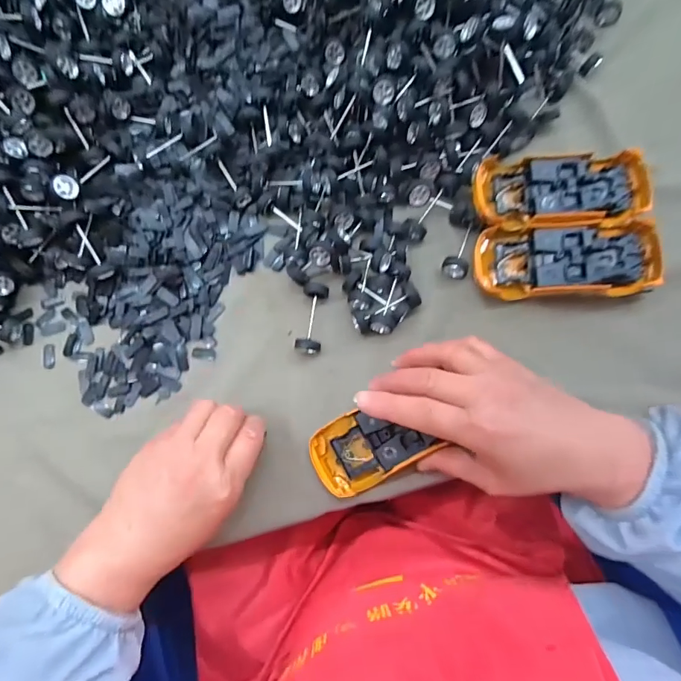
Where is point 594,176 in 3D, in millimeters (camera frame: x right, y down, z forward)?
(196, -127, 336)

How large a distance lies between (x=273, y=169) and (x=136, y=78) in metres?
0.141

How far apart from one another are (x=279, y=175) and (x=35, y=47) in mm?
219

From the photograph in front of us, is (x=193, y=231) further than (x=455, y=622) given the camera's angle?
Yes

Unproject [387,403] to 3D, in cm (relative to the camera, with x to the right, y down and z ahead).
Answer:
(2.9, 3.9, 26.9)

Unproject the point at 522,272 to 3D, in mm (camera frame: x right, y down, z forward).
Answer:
(141, -53, 337)

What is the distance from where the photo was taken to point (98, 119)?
354mm

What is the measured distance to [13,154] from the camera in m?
0.324

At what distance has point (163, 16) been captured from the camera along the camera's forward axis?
1.253ft

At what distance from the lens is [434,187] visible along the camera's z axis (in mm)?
353

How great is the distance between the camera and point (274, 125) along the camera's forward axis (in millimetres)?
364

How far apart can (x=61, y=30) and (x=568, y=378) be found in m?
0.503

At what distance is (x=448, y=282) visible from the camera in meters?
0.344

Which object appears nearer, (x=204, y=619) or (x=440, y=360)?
(x=440, y=360)

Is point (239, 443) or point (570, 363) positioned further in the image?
point (570, 363)

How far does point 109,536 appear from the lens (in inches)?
10.21

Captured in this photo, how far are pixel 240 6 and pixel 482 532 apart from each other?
0.508 m

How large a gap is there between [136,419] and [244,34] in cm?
32.8

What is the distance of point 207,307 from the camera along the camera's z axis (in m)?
0.350

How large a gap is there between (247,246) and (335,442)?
174mm

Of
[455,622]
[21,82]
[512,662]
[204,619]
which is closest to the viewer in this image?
[512,662]

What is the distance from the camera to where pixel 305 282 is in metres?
0.341

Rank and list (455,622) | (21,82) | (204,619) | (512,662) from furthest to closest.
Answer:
(204,619) → (21,82) → (455,622) → (512,662)
